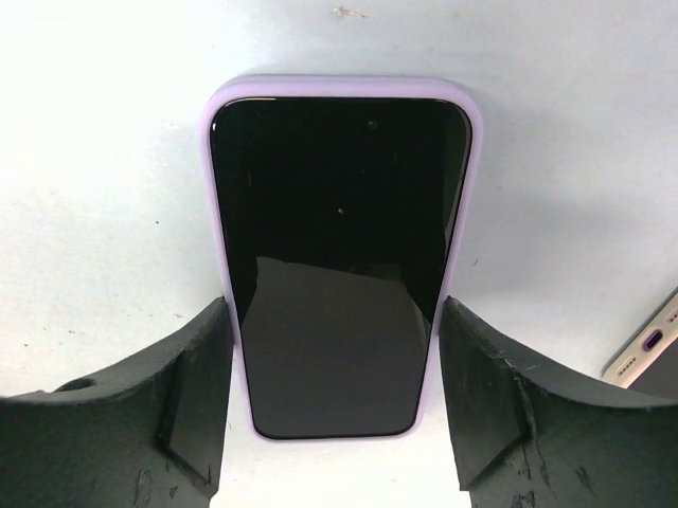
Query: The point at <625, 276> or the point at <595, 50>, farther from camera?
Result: the point at <625, 276>
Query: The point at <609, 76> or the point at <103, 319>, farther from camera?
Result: the point at <103, 319>
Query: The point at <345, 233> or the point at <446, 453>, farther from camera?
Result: the point at <446, 453>
